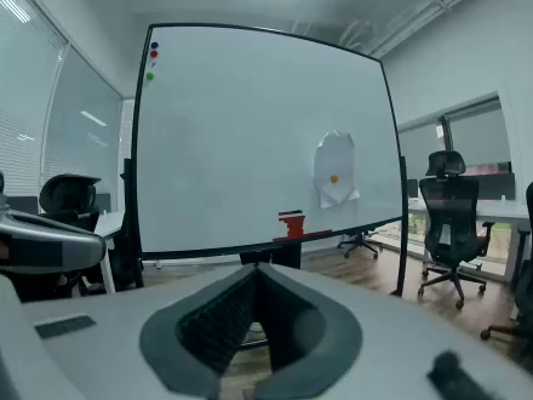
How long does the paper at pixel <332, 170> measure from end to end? 28.6 centimetres.
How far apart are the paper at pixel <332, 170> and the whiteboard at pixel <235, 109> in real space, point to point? Straight line: 44.5 centimetres.
